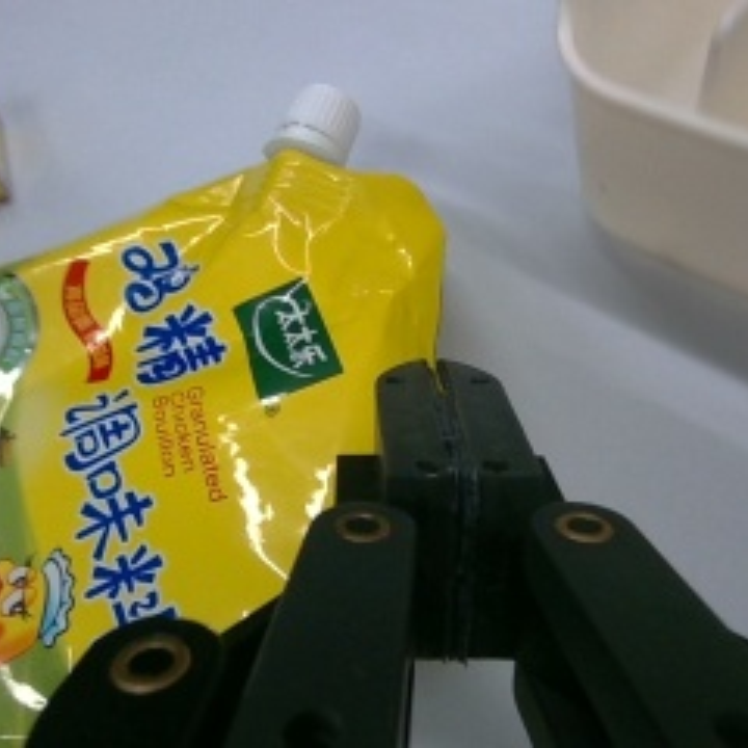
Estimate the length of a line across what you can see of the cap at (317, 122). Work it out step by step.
True size: about 1.9 cm
Edge pixels: (288, 118), (356, 128)
Size in pixels = sqrt((356 - 288)^2 + (128 - 118)^2) = 69 px
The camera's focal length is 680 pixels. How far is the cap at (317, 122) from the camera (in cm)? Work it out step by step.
Depth = focal length * true size / size in pixels = 680 * 1.9 / 69 = 18.7 cm
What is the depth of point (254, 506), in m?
0.13
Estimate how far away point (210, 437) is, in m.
0.14
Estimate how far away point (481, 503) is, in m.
0.08
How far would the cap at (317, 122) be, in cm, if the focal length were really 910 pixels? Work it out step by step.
Depth = focal length * true size / size in pixels = 910 * 1.9 / 69 = 25.1 cm
